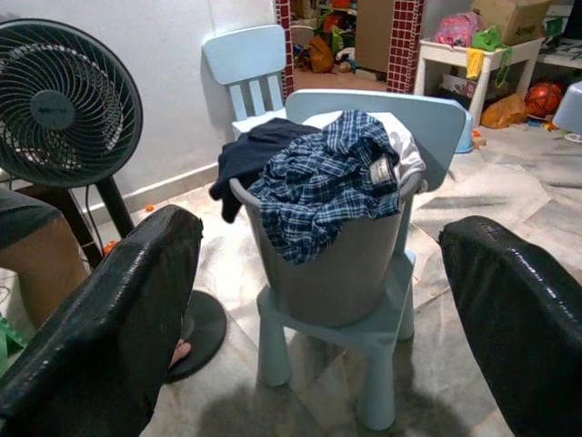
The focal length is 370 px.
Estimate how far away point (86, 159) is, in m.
0.629
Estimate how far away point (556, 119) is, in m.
0.419
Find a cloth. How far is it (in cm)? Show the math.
Pixel: (332, 177)
Edges: (263, 223), (393, 148)
Apparent span = √((393 − 263)² + (223 − 148)²) = 150 px
Real span ≈ 21.2 cm
Distance from the camera = focal length × real span / apparent span = 370 × 21.2 / 150 = 52.3 cm
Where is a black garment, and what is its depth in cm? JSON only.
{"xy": [243, 158], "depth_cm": 63.5}
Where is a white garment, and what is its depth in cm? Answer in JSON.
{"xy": [401, 138], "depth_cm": 64.6}
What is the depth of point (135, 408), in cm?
6.7
